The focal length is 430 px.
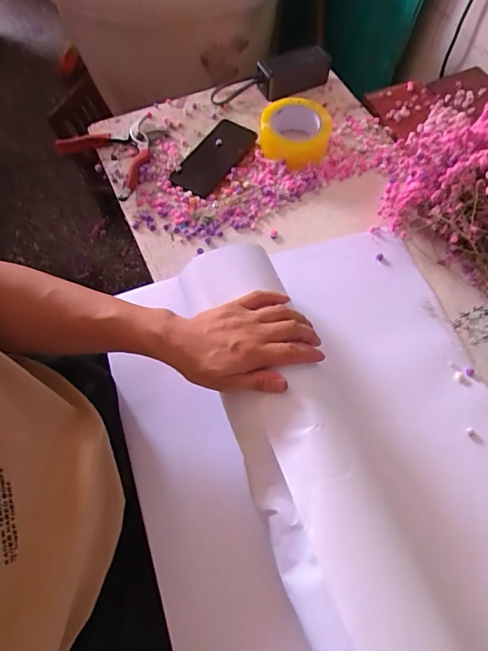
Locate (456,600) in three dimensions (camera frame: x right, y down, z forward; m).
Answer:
(0.205, 0.264, 0.410)

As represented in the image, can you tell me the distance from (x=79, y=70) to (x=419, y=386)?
188.1 centimetres

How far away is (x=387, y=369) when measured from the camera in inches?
21.15

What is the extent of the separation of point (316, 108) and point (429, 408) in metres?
0.515

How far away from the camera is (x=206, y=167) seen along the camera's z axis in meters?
0.708

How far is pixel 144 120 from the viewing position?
0.773 metres

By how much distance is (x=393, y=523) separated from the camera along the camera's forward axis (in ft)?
1.397

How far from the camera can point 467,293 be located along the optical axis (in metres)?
0.610

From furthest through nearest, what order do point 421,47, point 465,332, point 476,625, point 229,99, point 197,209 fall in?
point 421,47 > point 229,99 > point 197,209 > point 465,332 > point 476,625

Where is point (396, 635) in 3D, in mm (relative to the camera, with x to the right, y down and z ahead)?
(131, 266, 366)

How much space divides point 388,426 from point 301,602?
0.206m

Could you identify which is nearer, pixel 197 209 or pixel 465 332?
pixel 465 332

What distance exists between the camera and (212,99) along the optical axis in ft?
2.627

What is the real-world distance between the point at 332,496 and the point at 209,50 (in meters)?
1.126

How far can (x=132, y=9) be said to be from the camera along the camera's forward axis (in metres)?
0.989

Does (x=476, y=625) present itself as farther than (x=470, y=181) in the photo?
No

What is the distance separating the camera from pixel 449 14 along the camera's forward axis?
970mm

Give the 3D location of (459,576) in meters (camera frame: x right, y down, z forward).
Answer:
(0.214, 0.249, 0.423)

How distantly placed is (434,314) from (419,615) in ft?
1.154

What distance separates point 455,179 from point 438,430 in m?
0.346

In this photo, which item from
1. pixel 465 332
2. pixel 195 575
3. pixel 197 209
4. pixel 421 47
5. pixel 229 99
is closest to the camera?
pixel 195 575

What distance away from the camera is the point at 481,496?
1.566 ft

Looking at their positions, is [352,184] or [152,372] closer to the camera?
[152,372]
